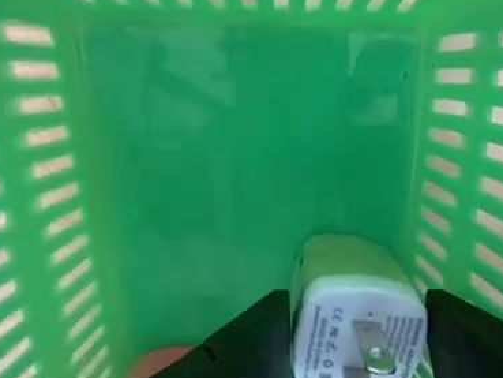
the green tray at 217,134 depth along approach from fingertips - 2.2 cm
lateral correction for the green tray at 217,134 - left
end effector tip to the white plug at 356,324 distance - 1.6 cm
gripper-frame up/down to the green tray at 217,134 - 3.9 cm up
